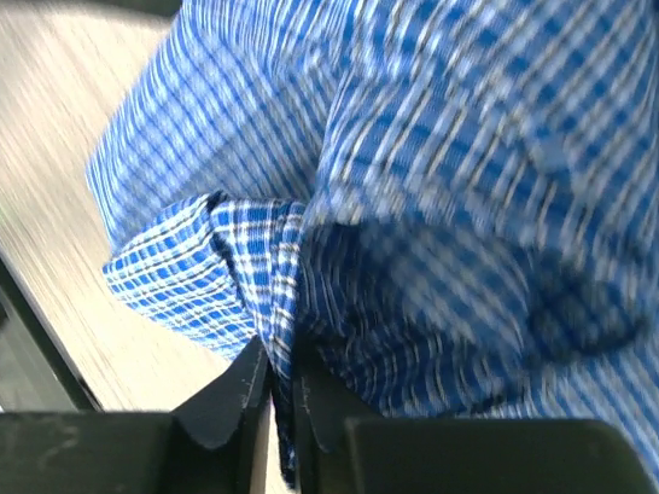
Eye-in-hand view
the blue cloth seen at (419, 190) camera distance	4 inches.
required lateral move for the blue cloth seen at (419, 190)	Right.
